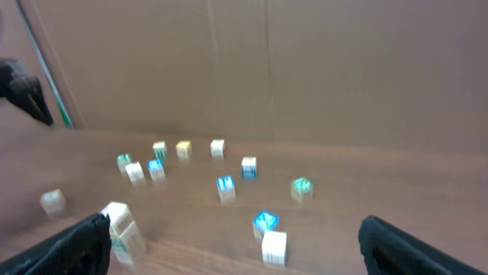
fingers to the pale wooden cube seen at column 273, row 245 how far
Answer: 26.4 cm
